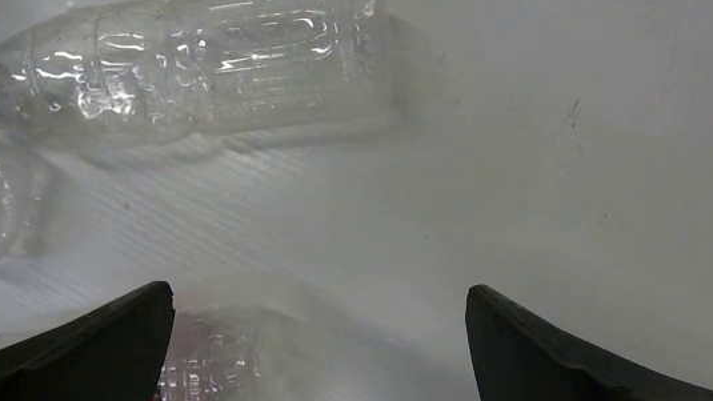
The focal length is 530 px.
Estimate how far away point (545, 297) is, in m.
0.263
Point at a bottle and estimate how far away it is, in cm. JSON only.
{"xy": [252, 57], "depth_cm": 26.6}
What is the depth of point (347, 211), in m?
0.267
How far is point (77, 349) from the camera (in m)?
0.096
